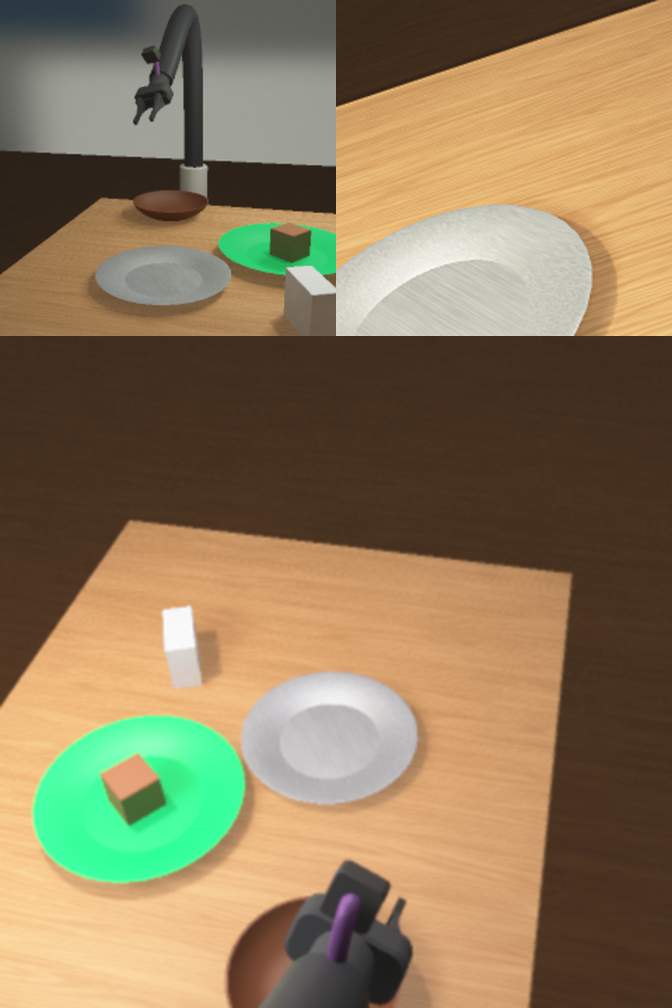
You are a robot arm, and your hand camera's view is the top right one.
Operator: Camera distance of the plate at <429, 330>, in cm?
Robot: 56.1 cm
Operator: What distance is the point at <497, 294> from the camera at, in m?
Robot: 0.567 m
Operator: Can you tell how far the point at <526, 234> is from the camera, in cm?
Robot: 59.8 cm
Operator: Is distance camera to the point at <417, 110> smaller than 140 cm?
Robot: yes
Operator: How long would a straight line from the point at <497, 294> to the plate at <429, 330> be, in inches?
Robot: 2.0 in
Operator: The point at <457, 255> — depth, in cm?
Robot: 61.8 cm
